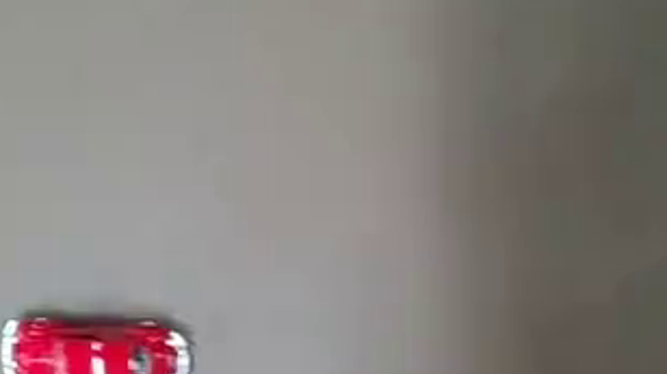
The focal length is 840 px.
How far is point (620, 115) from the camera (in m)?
0.520
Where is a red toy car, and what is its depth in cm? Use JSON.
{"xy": [141, 357], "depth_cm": 53.5}
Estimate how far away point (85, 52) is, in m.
0.516
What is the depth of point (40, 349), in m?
0.537
